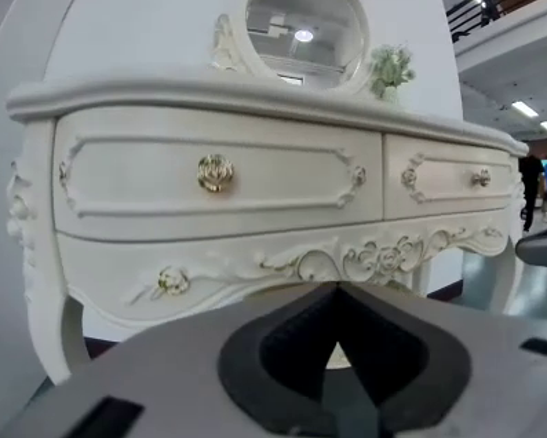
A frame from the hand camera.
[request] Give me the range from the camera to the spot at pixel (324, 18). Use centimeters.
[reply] That's 54 cm.
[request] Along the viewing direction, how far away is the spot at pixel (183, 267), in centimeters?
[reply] 20 cm or so.
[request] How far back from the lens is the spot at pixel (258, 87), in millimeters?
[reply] Maybe 174 mm.
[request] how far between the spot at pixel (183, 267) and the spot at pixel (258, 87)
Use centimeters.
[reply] I'd say 18 cm.
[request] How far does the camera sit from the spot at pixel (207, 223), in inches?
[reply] 8 in from the camera.
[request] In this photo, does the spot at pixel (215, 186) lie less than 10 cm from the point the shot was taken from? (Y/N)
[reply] N
